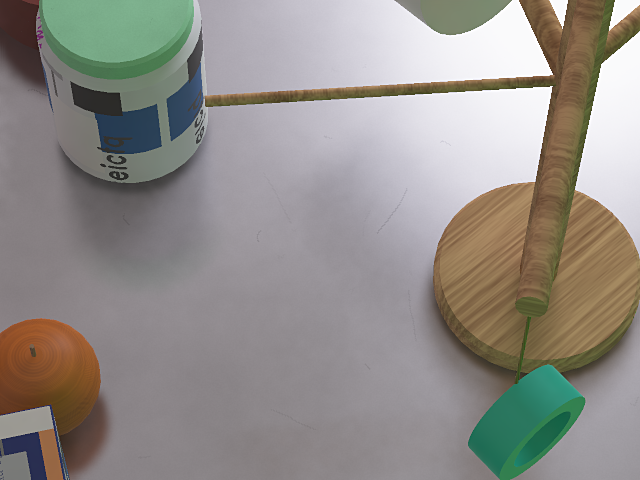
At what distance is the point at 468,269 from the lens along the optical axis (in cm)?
120.2

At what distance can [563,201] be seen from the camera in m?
0.86

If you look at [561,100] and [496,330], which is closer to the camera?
[561,100]

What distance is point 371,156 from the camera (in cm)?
125.1

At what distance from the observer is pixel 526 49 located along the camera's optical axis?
50.59 inches

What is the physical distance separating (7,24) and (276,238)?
20.3 cm

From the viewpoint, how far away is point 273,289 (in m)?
1.21

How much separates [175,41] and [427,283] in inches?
7.63

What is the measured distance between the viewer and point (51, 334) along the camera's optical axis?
3.734 ft

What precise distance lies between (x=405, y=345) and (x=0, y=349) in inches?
8.49

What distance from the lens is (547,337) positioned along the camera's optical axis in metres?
1.18

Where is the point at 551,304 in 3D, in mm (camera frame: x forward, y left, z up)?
(1193, -123, -34)

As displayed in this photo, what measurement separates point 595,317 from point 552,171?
33.0 centimetres

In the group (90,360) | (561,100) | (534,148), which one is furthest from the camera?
(534,148)

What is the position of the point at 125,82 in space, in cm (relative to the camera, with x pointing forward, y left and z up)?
(115.1, 10.0, 8.1)

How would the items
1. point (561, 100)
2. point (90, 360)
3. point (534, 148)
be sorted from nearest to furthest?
point (561, 100) → point (90, 360) → point (534, 148)

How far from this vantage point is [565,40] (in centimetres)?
99.7

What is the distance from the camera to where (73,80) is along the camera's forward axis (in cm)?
115.5

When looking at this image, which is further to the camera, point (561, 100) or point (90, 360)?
point (90, 360)

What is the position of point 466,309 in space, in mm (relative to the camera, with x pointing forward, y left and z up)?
(1191, -78, -37)

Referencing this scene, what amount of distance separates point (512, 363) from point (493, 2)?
191 mm

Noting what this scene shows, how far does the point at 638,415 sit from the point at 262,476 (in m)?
0.20

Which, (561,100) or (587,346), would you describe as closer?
(561,100)
